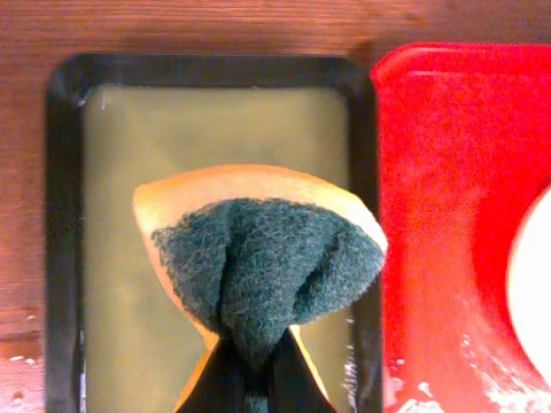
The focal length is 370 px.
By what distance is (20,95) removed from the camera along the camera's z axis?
23.5 centimetres

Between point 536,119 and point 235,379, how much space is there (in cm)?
29.7

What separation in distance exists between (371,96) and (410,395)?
198 millimetres

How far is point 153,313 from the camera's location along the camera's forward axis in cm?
23.7

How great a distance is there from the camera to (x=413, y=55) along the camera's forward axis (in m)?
0.252

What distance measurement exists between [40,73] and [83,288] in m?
0.143

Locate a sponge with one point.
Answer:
[260,270]

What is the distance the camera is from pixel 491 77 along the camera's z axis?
10.54 inches

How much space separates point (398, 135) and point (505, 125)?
79 mm

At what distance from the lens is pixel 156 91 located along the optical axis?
240mm

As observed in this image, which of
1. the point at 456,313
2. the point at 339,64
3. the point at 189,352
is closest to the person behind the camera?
the point at 339,64

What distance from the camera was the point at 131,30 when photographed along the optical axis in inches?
9.62

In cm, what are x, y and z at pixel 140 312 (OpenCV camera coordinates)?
(-8.7, 6.8, 23.6)

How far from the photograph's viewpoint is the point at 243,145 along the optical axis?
0.246 m

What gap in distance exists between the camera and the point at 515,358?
0.264 meters

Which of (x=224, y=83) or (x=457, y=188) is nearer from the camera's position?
(x=224, y=83)

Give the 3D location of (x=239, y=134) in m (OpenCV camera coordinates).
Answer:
(-0.024, -0.047, 0.246)
